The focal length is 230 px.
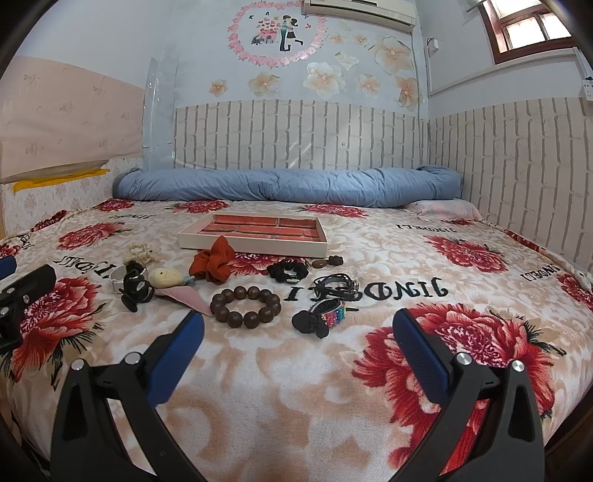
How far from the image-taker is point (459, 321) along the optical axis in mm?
245

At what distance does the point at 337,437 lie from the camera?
0.12m

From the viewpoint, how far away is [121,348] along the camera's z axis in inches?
6.64

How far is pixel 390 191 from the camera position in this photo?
3.364 ft

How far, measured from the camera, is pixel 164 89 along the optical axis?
118.0cm

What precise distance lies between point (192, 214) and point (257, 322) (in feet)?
2.20

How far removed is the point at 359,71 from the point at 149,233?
5.151 feet

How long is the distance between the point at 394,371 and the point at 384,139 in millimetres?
1534

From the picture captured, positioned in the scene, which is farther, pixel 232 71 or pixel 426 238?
pixel 232 71

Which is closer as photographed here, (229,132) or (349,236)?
(349,236)

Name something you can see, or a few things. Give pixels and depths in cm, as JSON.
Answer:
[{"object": "pink pillow", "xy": [444, 209], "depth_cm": 92.6}, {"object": "multicoloured clip", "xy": [322, 315], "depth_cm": 23.7}, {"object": "rust scrunchie", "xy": [213, 261], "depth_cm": 32.1}]

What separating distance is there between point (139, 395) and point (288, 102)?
157.3 cm

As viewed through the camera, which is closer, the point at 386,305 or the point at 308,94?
the point at 386,305

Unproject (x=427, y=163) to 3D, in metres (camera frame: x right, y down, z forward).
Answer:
(0.950, -0.582, 1.397)

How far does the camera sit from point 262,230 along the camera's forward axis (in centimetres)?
62.8

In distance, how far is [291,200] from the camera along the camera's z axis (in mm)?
1061

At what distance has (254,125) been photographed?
4.384 feet

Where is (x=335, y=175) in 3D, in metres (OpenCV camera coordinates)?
(0.191, -0.341, 1.114)
